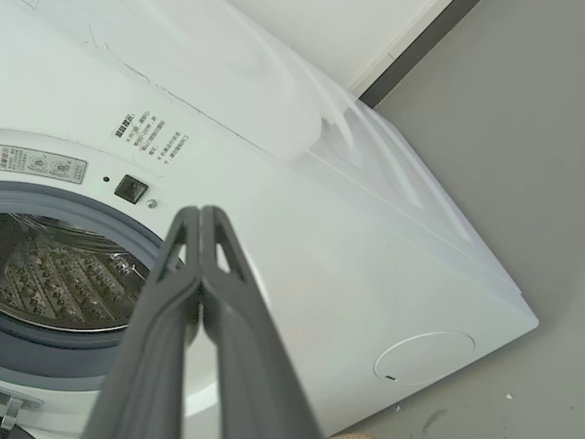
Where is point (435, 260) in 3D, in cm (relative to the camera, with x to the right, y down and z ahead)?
(13.1, 3.8, 43.6)

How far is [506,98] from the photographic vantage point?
74.6 centimetres

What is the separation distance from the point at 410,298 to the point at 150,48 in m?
0.347

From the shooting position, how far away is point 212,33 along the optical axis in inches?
18.67

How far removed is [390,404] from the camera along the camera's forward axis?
61.9 cm

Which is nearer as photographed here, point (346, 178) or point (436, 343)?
point (346, 178)

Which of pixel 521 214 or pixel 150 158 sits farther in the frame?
pixel 521 214

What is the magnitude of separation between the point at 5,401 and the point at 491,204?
747mm

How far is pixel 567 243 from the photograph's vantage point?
58.0 cm

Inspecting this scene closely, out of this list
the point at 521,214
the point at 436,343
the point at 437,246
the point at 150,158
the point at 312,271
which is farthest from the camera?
the point at 521,214

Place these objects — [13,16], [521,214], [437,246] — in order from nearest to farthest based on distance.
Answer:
[13,16]
[437,246]
[521,214]

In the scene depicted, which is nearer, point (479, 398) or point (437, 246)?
point (437, 246)

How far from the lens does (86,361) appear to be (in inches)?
21.52

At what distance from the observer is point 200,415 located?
1.850 ft

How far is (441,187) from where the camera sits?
769mm

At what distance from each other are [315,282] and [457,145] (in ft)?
1.558

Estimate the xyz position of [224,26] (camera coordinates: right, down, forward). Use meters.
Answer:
(-0.089, -0.262, 0.550)

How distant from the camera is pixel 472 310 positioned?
1.630ft

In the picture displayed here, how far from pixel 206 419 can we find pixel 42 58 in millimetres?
500

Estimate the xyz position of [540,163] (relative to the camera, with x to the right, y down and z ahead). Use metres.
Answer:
(0.334, -0.078, 0.653)

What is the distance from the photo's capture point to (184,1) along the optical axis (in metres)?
0.493

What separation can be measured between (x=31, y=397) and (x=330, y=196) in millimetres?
500

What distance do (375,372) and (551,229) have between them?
28.6 cm
